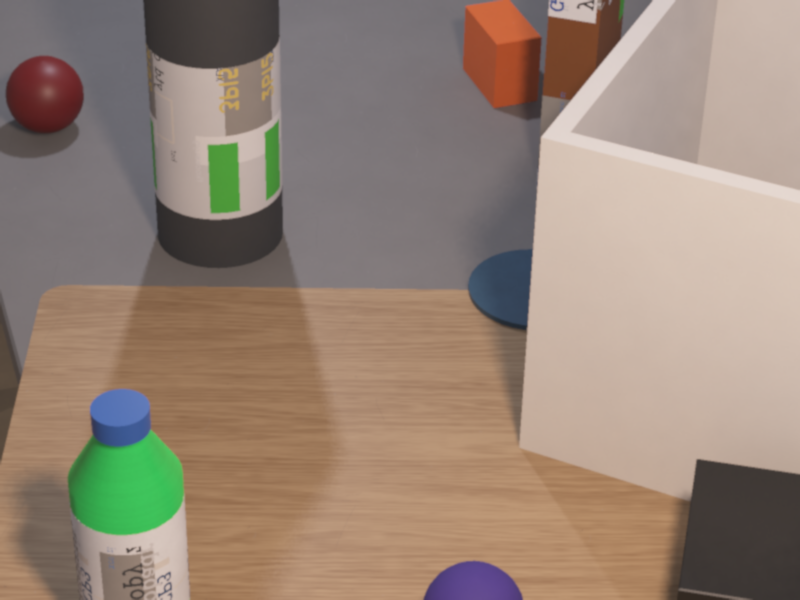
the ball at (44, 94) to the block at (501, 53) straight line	0.35 metres
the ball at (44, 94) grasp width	0.06 metres
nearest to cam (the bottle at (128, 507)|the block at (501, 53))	the bottle
